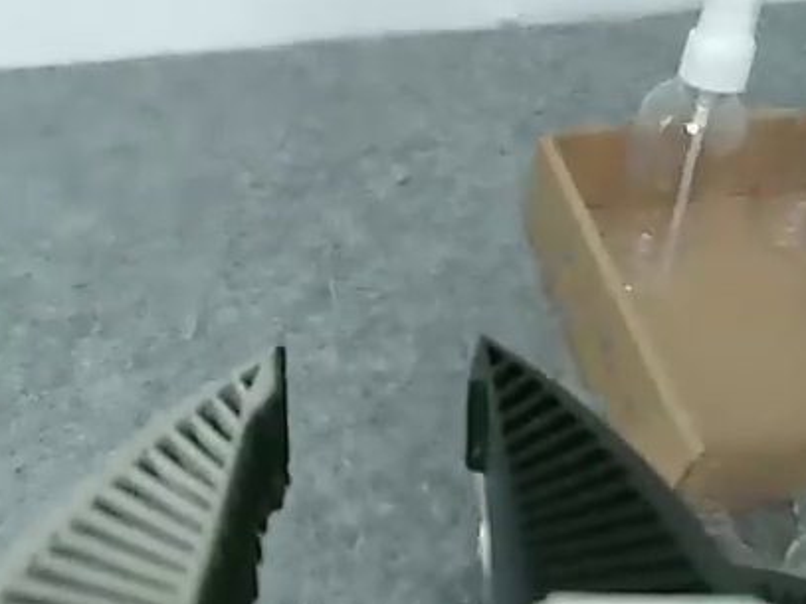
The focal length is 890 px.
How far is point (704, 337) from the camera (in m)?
0.378
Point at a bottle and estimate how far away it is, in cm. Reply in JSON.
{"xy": [690, 121], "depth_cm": 33.1}
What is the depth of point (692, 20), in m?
0.542
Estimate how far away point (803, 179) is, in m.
0.429
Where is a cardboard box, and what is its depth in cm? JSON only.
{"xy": [781, 373], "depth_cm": 36.8}
